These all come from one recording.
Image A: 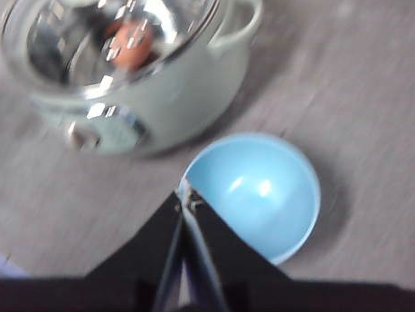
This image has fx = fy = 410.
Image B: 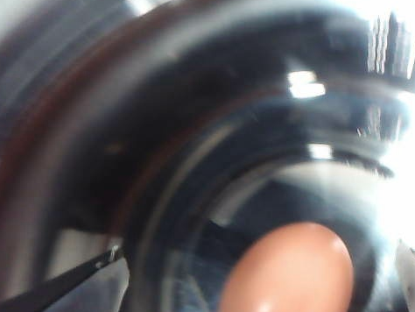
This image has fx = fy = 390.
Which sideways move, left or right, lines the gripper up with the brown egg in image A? Left
